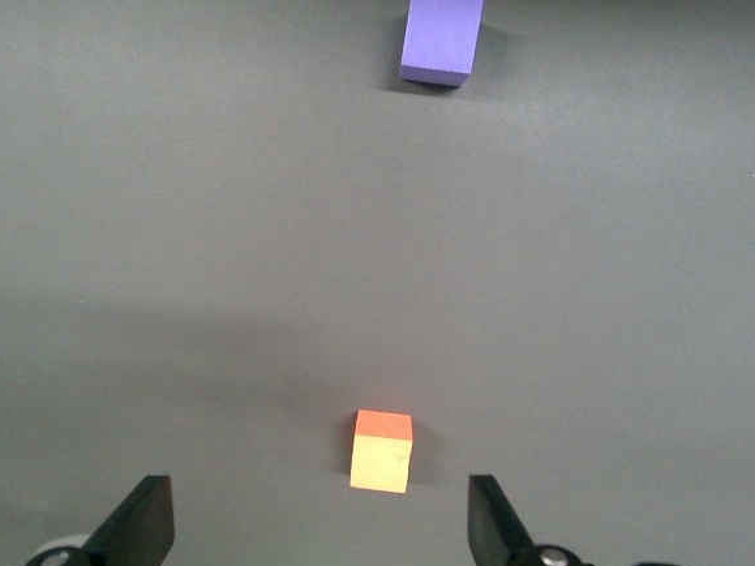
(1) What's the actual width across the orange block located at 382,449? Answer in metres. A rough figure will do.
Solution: 0.06 m
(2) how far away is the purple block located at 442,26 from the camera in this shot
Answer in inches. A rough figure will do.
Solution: 17 in
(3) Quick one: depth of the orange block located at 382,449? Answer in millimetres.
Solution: 520 mm
